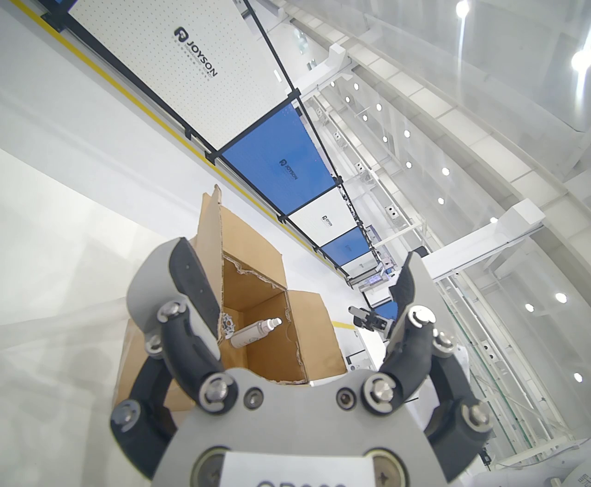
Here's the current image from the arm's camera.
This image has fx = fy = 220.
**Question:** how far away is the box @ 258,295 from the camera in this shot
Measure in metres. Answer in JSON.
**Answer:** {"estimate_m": 0.60}

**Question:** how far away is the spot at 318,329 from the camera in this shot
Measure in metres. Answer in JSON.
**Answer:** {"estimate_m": 0.61}

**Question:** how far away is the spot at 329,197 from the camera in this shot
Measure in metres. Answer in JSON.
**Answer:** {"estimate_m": 3.41}

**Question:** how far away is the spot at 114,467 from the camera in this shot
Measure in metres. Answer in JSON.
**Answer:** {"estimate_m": 0.26}

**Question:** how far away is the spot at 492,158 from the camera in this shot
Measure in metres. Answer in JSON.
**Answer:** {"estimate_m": 4.92}

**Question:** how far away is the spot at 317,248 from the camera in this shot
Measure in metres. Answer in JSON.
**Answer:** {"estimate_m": 4.38}

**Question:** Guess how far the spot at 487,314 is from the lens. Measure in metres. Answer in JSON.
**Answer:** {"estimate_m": 6.07}

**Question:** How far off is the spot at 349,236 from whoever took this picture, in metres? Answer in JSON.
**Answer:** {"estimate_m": 4.38}

